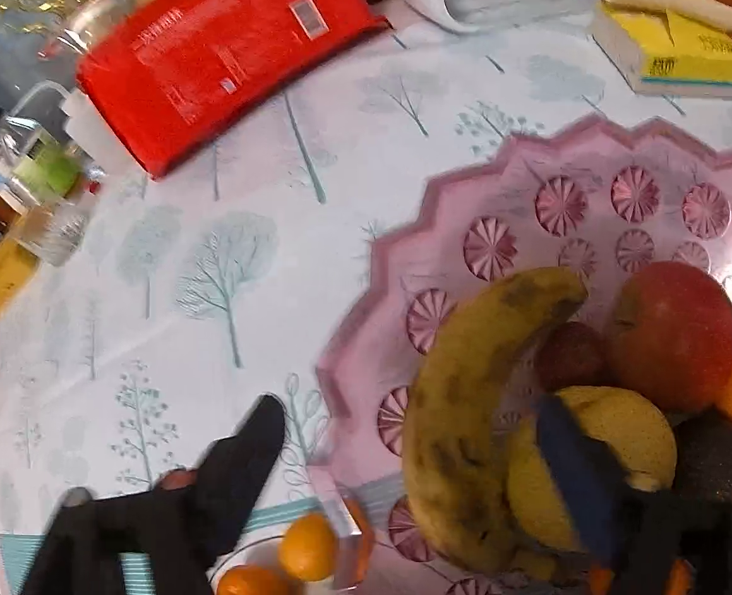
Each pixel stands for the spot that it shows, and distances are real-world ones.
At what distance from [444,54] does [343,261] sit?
0.23 metres

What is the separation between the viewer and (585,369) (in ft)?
0.46

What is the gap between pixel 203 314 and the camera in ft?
0.86

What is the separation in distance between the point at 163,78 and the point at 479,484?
383mm

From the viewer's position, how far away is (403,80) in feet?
1.00

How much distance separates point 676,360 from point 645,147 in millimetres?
108

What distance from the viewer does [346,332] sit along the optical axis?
0.469 ft

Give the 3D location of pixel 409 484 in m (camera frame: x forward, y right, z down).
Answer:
(0.121, 0.014, 0.064)

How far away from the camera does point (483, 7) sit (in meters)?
0.29

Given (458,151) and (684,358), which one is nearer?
(684,358)

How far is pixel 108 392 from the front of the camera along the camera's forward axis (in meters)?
0.26

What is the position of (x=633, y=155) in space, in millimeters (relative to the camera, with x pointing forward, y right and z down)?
(148, 130, -71)

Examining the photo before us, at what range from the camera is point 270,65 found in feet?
1.03

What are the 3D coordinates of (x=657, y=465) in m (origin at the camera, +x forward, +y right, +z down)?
(0.087, 0.089, 0.053)

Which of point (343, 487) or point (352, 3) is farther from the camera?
point (352, 3)

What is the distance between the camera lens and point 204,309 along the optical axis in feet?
0.86

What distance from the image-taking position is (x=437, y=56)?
1.015 feet

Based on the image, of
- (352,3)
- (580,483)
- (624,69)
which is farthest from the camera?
(352,3)

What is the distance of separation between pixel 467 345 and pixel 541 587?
0.366 ft

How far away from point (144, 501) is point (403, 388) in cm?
10.5

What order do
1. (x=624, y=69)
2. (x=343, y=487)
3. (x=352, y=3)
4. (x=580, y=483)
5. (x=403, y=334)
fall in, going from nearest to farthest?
(x=580, y=483)
(x=343, y=487)
(x=403, y=334)
(x=624, y=69)
(x=352, y=3)

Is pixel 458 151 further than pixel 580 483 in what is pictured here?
Yes

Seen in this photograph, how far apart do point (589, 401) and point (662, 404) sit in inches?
1.44
